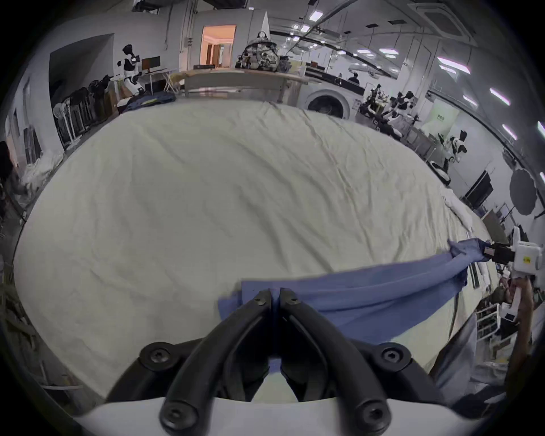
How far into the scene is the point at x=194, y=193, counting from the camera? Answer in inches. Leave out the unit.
9.8
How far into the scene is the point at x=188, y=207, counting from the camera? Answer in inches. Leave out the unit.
9.1
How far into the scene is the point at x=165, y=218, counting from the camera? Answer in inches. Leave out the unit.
8.2
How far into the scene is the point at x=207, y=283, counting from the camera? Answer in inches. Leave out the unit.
6.8
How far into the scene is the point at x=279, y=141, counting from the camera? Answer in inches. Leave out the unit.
16.4
